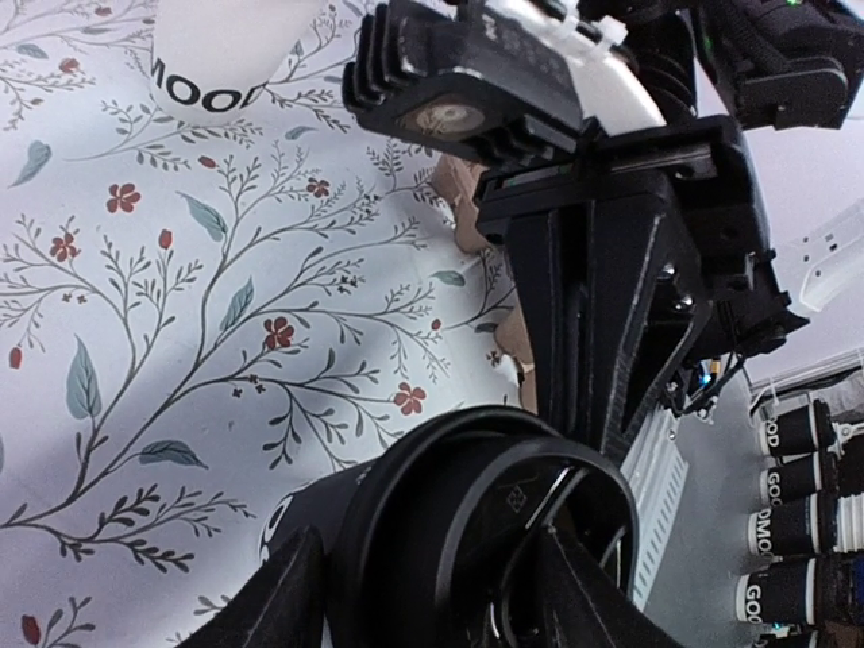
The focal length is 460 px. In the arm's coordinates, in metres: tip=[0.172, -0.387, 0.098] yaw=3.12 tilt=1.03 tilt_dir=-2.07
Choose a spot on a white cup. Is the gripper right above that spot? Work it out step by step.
White cup: pixel (220, 50)
Going straight down, the gripper lands at: (429, 550)
Error right in the image ~ -0.075 m
Error up in the image ~ 0.177 m
Image right, in the arm's axes = (cos(yaw), sin(yaw)) = (cos(3.12), sin(3.12)) = (-1.000, 0.022)
Image up, in the arm's axes = (-sin(yaw), cos(yaw)) = (-0.022, -1.000)
Move = error right * image right + error up * image up = -0.075 * (-1.000, 0.022) + 0.177 * (-0.022, -1.000) = (0.071, -0.179) m
Target = tip + move = (0.172, -0.387) + (0.071, -0.179) = (0.243, -0.566) m
Length of the move = sqrt(0.071**2 + (-0.179)**2) = 0.193 m
Lined up (within 0.02 m)? 0.193 >= 0.02, so no
